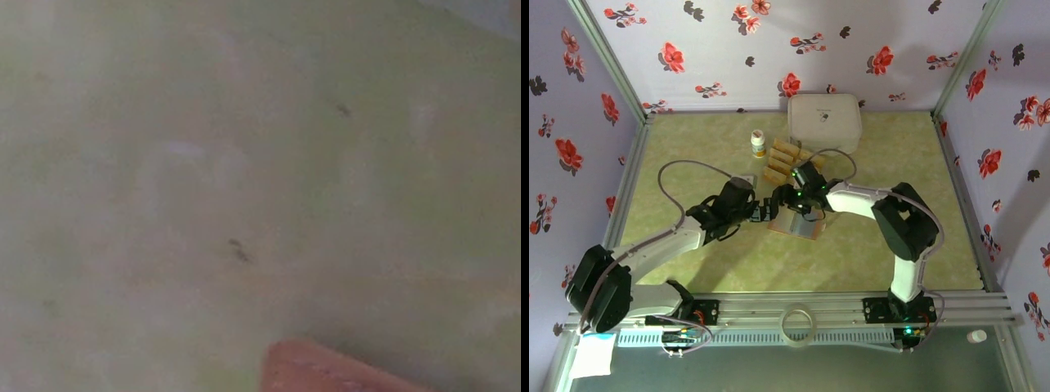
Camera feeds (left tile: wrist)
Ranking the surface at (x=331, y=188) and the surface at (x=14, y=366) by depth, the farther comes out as the surface at (x=14, y=366).
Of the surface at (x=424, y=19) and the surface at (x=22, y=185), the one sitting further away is the surface at (x=22, y=185).
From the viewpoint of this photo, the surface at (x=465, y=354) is 11.3cm away.
